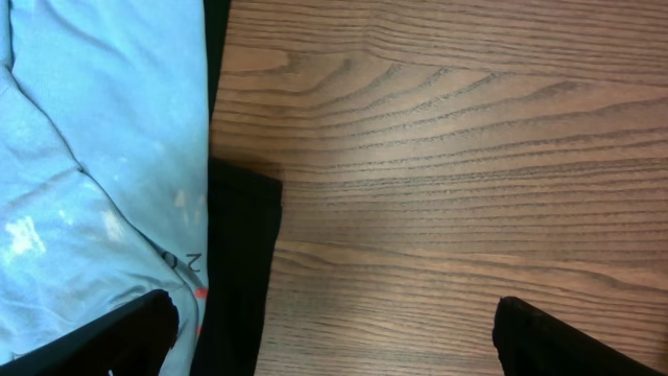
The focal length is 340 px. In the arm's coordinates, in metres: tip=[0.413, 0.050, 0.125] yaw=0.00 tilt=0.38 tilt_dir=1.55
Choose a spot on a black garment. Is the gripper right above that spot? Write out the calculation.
Black garment: at (244, 193)
Spot straight below the gripper: (332, 225)
Error right in the image ≈ -0.057 m
Error up in the image ≈ 0.021 m
Image right, in the arm's axes = (cos(yaw), sin(yaw)) = (cos(0.00), sin(0.00)) = (1.000, 0.000)
Image up, in the arm's axes = (-sin(yaw), cos(yaw)) = (0.000, 1.000)
Move = error right * image right + error up * image up = -0.057 * (1.000, 0.000) + 0.021 * (0.000, 1.000) = (-0.057, 0.021) m
Target = tip + move = (0.413, 0.050) + (-0.057, 0.021) = (0.356, 0.071) m
Length of the move = sqrt((-0.057)^2 + 0.021^2) = 0.061 m
Lined up (within 0.02 m)? 0.061 >= 0.02, so no
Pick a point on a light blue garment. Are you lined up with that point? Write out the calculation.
Light blue garment: at (105, 130)
Spot straight below the gripper: (332, 225)
Error right in the image ≈ -0.138 m
Error up in the image ≈ 0.060 m
Image right, in the arm's axes = (cos(yaw), sin(yaw)) = (cos(0.00), sin(0.00)) = (1.000, 0.000)
Image up, in the arm's axes = (-sin(yaw), cos(yaw)) = (0.000, 1.000)
Move = error right * image right + error up * image up = -0.138 * (1.000, 0.000) + 0.060 * (0.000, 1.000) = (-0.138, 0.060) m
Target = tip + move = (0.413, 0.050) + (-0.138, 0.060) = (0.275, 0.110) m
Length of the move = sqrt((-0.138)^2 + 0.060^2) = 0.150 m
Lined up (within 0.02 m)? 0.150 >= 0.02, so no
